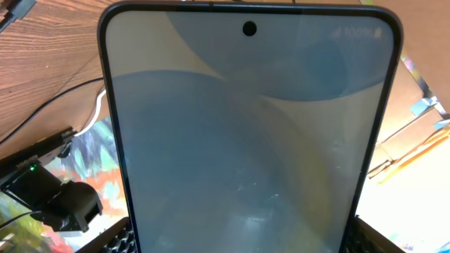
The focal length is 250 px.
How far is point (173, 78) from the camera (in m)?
0.065
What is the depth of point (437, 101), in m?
0.902
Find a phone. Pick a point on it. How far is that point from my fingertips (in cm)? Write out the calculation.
Where the fingertips would meet: at (230, 230), depth: about 9.5 cm
Phone: at (248, 84), depth: about 6.5 cm
Forward = object depth - fingertip depth = 6.5 - 9.5 = -3.0 cm
Right of the fingertips: about 0.5 cm
Down from the fingertips: about -4.8 cm
Distance = sqrt(forward^2 + right^2 + down^2) = sqrt((-3.0)^2 + 0.5^2 + (-4.8)^2) = 5.7 cm
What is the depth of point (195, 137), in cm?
7.1
